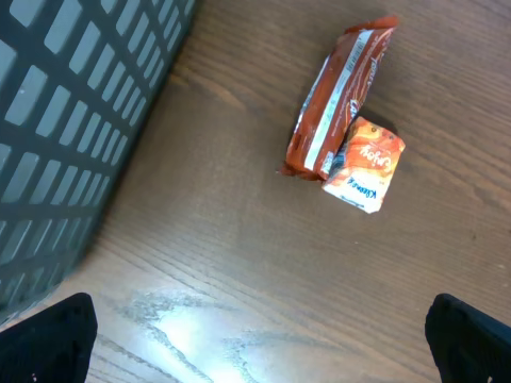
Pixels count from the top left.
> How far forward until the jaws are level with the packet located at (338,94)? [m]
~0.248 m.
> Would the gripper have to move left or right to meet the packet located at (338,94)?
Right.
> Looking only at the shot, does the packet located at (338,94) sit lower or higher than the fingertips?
Higher.
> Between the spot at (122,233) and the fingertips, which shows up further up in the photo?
The spot at (122,233).
